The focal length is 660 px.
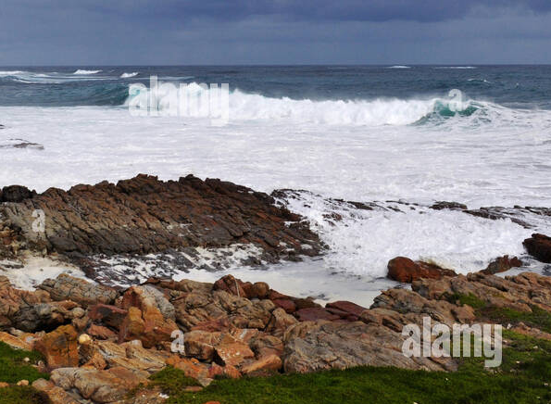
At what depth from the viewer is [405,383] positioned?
27.8 feet

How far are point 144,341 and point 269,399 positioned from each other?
2.66 m

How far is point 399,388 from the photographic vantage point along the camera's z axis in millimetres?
8307

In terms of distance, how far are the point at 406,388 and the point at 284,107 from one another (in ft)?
132

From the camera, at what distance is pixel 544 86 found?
7293cm

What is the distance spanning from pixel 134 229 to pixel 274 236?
358 centimetres

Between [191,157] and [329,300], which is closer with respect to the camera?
[329,300]

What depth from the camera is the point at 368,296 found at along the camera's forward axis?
1385 cm

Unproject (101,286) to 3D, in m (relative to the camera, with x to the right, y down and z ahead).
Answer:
(-3.38, 1.64, 12.55)

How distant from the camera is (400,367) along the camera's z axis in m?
8.95

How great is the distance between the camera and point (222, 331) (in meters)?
10.1

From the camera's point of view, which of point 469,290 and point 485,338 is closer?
point 485,338

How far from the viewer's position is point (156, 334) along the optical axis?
9690 millimetres

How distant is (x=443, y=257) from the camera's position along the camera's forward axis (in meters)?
16.2

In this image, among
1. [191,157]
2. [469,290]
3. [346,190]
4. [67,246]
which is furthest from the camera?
[191,157]

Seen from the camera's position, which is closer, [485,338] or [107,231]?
[485,338]

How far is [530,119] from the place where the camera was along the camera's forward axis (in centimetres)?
4102

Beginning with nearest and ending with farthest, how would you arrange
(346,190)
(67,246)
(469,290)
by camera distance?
(469,290)
(67,246)
(346,190)

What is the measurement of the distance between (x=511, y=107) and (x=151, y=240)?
130 feet

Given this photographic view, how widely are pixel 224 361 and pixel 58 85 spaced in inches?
2831

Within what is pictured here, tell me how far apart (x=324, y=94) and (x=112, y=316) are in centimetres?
5767

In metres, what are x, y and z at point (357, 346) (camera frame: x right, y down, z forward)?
(1.06, 1.92, 9.33)

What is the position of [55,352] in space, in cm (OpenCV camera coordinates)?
(-289, 197, 847)
